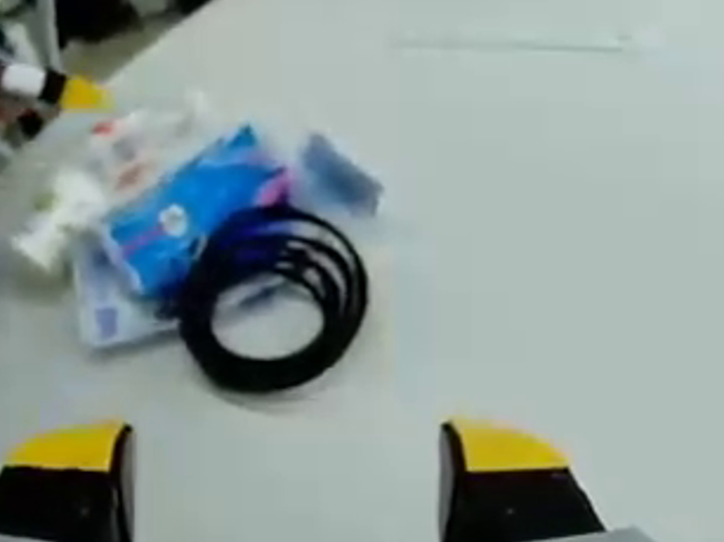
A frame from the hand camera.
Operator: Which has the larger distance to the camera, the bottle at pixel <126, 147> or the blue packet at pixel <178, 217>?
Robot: The bottle
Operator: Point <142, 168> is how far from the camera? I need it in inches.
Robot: 15.4 inches
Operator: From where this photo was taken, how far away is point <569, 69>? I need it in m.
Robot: 0.412 metres
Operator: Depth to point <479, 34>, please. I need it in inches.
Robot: 19.4 inches
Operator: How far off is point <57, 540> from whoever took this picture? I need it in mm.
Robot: 58 millimetres
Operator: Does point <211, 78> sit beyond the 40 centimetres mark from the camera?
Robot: Yes
